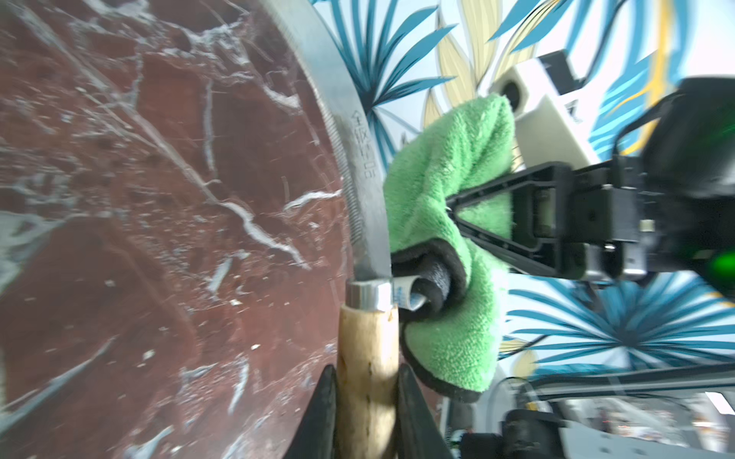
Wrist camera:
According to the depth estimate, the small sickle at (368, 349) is 7 cm from the camera.
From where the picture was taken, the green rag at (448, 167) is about 15 cm away.
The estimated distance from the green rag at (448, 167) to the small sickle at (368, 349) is 11 cm.
